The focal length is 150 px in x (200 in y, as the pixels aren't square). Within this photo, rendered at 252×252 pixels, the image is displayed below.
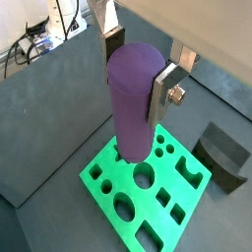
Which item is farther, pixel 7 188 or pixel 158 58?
pixel 7 188

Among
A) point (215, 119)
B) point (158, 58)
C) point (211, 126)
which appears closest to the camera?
point (158, 58)

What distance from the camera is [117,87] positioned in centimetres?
11.8

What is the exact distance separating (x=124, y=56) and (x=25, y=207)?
15.41 inches

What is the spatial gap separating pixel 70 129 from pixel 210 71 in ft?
1.81

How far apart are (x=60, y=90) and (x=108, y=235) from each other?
295 mm

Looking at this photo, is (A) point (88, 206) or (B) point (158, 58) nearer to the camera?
(B) point (158, 58)

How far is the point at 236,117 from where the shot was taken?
1.667ft

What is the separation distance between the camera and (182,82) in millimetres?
587

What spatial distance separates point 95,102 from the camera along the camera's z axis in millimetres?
465

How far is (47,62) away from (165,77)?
14.33 inches

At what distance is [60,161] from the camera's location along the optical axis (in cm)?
41.5

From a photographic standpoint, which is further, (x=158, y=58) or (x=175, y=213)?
(x=175, y=213)

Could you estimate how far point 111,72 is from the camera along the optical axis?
124 millimetres

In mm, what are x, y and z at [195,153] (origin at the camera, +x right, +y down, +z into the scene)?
(195, 53, 414)

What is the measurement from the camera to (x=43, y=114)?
38.0 cm

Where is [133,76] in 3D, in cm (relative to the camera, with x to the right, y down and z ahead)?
(0.8, -3.0, 12.1)

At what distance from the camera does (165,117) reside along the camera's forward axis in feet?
1.66

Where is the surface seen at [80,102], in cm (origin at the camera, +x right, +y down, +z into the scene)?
(-12.1, -5.4, 43.7)

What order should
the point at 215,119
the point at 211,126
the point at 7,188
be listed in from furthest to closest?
the point at 215,119 > the point at 211,126 > the point at 7,188

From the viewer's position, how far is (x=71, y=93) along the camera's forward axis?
0.42 meters

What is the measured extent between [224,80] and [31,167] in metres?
0.68

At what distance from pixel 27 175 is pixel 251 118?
2.206 feet
